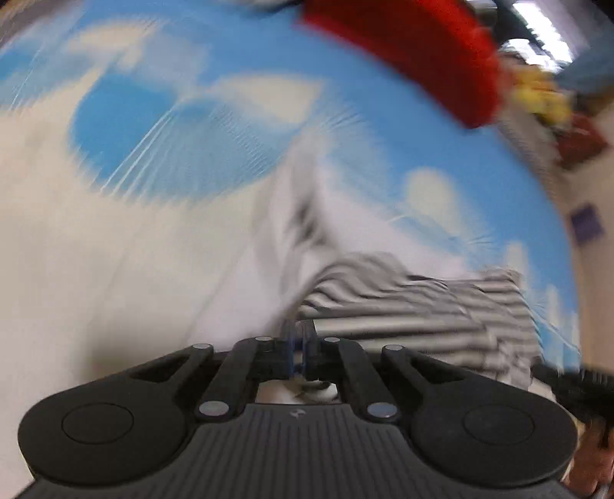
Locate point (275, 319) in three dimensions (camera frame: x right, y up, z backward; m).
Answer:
(-0.022, -0.055, -0.247)

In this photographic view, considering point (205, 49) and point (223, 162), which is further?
point (205, 49)

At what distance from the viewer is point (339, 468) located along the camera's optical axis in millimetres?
42

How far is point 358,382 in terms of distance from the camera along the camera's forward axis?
0.072 m

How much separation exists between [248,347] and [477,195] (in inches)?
23.11

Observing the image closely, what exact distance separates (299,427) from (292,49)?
0.542m

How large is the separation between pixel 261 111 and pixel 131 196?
18.9 cm

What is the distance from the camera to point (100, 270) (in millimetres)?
194

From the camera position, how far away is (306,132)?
340 millimetres

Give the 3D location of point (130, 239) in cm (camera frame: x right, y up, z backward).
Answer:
(-14.5, 1.5, -21.4)

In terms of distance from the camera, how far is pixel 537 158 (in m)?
1.033

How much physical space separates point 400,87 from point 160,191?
1.829ft

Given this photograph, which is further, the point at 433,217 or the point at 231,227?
the point at 433,217

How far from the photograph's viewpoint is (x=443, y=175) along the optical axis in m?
0.465

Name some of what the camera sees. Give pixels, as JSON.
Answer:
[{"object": "striped garment", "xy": [422, 307]}]

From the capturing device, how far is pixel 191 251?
0.769 feet

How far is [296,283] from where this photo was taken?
266mm

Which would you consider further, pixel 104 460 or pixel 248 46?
pixel 248 46
